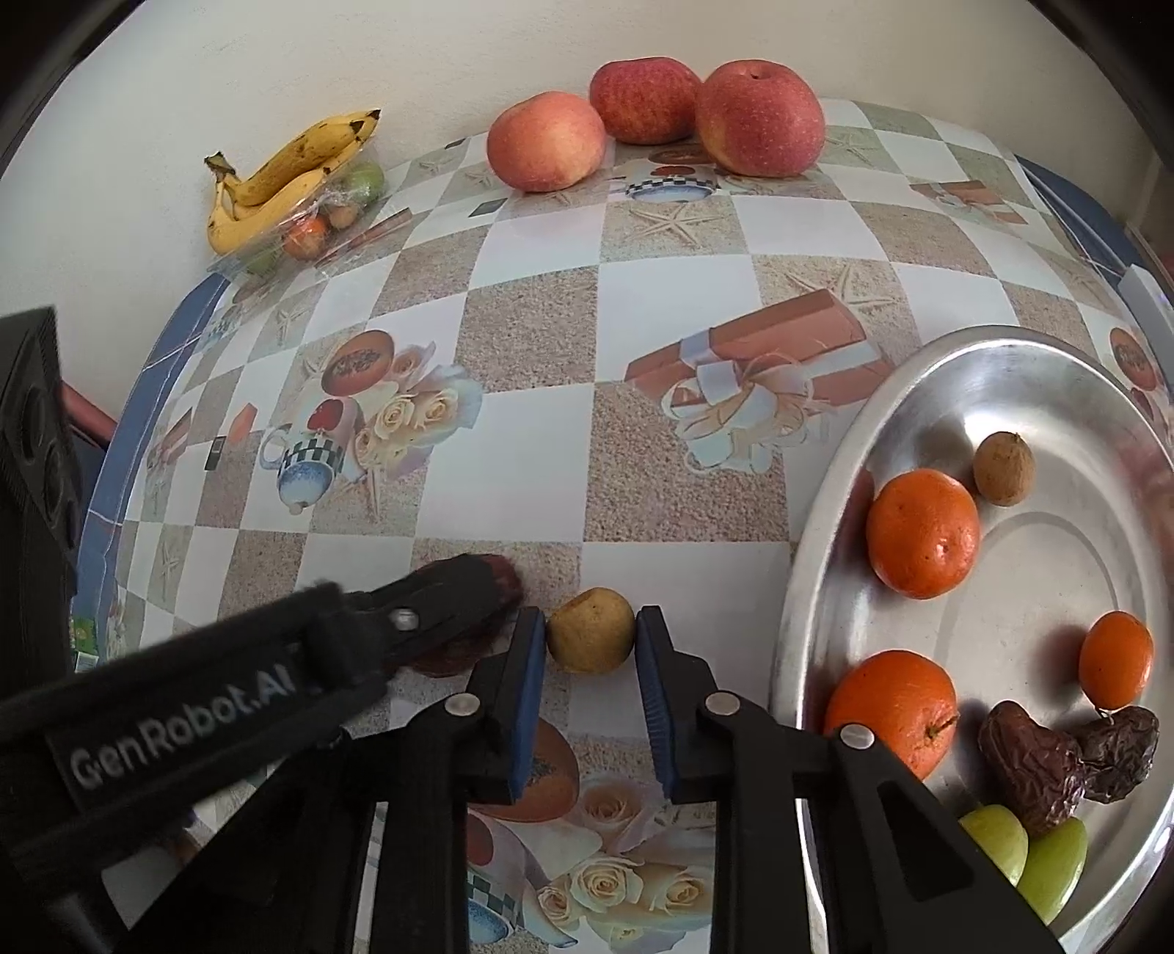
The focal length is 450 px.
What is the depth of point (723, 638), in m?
0.122
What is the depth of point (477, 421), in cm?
17.1
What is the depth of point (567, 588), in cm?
14.0
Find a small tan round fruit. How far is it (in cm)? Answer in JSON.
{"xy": [588, 630], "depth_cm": 11.2}
